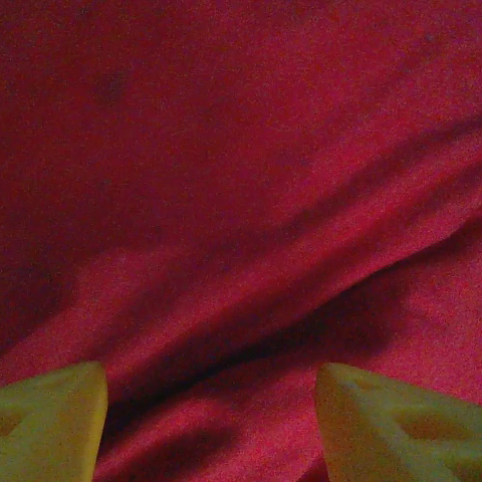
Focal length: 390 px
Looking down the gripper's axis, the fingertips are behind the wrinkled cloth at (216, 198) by five centimetres.
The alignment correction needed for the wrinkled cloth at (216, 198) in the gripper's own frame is zero centimetres right and three centimetres up.
